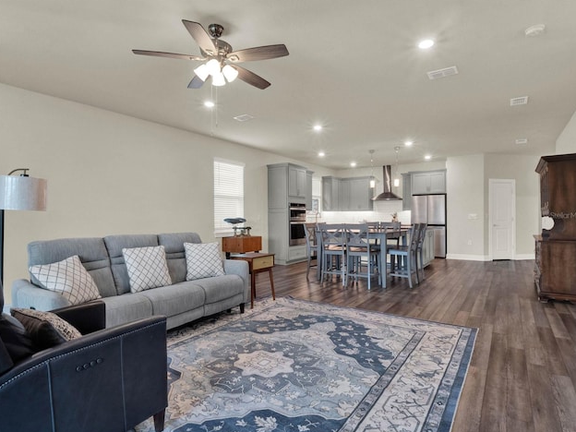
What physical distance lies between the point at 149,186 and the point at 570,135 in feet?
22.1

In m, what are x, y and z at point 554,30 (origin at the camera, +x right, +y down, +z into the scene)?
(2.17, -1.52, 2.61)

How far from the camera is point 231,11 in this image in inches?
94.7

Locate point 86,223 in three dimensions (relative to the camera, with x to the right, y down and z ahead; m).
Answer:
(-2.76, 0.11, 4.44)

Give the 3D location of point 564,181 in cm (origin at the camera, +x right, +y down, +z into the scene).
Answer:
(361, -45, 419)

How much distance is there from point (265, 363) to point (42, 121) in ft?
13.1

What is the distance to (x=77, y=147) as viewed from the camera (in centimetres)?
435

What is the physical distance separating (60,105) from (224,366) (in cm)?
396

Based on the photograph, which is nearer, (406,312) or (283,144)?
(406,312)

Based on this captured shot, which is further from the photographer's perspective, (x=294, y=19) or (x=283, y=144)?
(x=283, y=144)

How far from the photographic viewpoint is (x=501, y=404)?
77.5 inches

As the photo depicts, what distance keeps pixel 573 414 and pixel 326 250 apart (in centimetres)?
393

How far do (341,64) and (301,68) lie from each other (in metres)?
0.41

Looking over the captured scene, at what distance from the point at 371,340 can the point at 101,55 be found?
12.2ft

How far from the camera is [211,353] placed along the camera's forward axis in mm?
2724

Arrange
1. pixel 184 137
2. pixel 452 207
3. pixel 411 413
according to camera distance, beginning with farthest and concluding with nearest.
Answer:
pixel 452 207 → pixel 184 137 → pixel 411 413

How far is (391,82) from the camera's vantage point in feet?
12.0

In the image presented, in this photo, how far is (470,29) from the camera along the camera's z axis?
2.61m

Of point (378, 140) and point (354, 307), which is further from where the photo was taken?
point (378, 140)

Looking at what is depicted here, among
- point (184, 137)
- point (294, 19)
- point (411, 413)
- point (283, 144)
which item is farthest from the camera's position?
point (283, 144)

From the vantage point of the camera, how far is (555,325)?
332 cm

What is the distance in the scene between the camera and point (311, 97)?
416cm

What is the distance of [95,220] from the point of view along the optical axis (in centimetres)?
454
